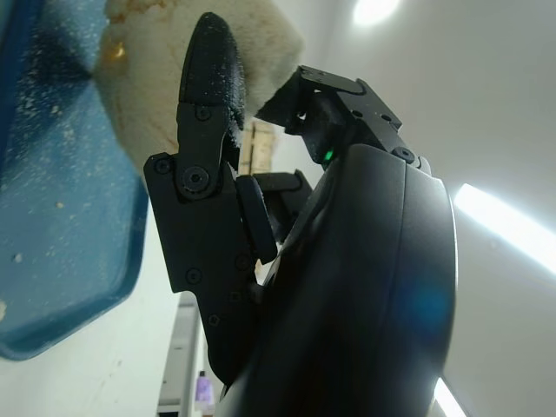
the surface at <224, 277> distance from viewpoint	7 centimetres
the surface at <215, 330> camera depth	7 centimetres
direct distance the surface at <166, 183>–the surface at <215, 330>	4 centimetres
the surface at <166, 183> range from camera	7 centimetres
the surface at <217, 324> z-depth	7 centimetres
